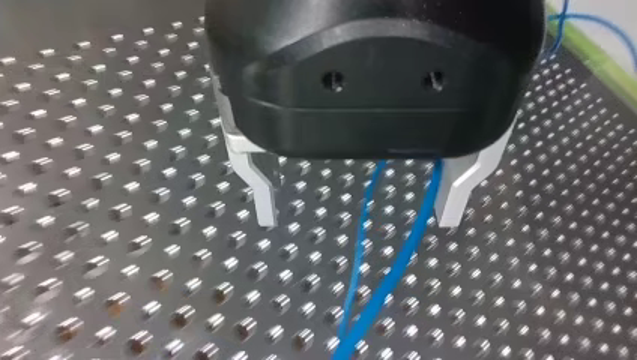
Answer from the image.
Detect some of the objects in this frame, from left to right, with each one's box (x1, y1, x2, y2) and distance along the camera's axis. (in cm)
blue cable: [340, 160, 386, 339]; 27.9 cm
blue cable: [547, 0, 569, 57]; 48.5 cm
blue cable: [548, 14, 637, 72]; 51.7 cm

